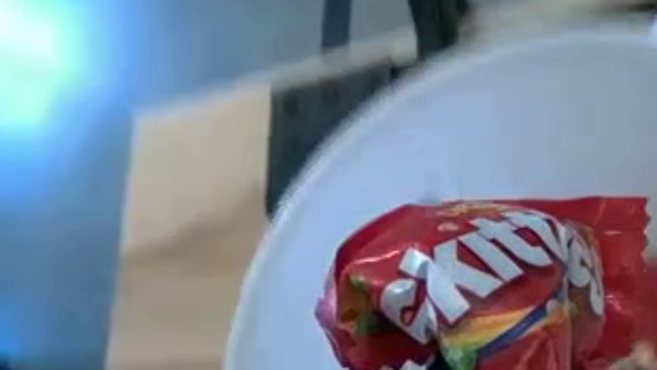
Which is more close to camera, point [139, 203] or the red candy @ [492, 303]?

red candy @ [492, 303]

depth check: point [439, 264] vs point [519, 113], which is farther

point [519, 113]

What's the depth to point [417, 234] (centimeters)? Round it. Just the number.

9

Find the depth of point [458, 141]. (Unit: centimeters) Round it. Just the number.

17

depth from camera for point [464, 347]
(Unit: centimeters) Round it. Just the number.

8

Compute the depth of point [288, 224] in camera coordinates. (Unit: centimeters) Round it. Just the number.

17

